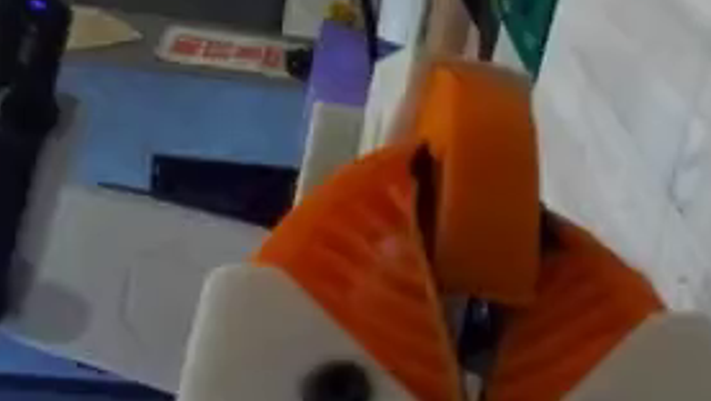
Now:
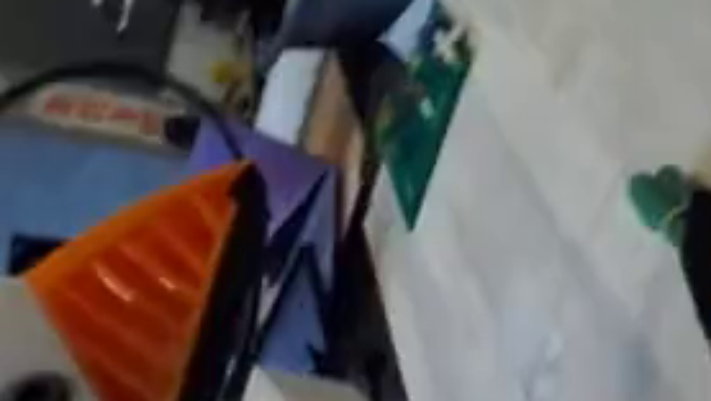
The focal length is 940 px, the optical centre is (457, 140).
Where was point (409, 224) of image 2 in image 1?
[533, 74]
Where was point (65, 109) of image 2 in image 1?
[191, 49]
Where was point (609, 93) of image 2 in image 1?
out of view
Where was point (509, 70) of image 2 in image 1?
out of view
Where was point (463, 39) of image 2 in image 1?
out of view
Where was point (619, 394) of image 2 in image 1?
out of view
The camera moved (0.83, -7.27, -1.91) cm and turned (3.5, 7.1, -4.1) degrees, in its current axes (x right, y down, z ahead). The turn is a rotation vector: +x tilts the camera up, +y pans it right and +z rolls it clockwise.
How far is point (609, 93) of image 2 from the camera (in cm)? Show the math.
Match in image 1: out of view, so can't triangulate
Depth by eye ~ 49.6 cm
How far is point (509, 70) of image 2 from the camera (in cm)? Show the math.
Match in image 1: out of view, so can't triangulate
Depth by eye ~ 64.9 cm
